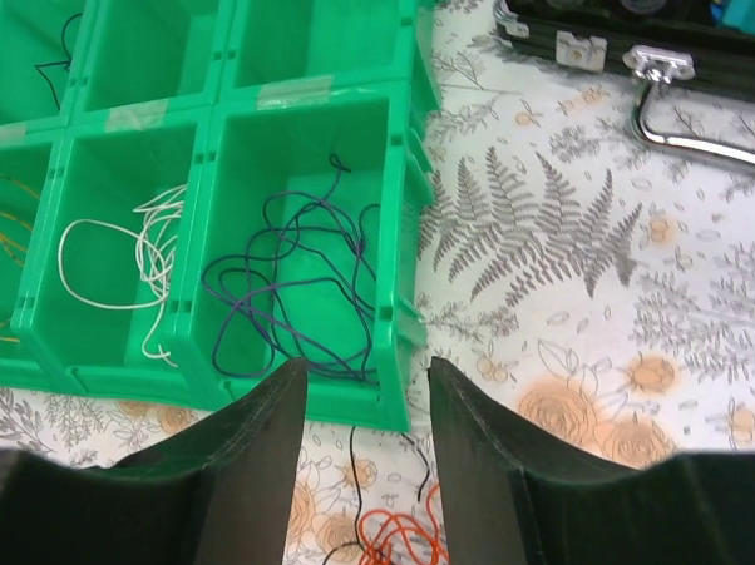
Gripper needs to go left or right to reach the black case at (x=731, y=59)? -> right
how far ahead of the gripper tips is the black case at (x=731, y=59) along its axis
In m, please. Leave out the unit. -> 0.176
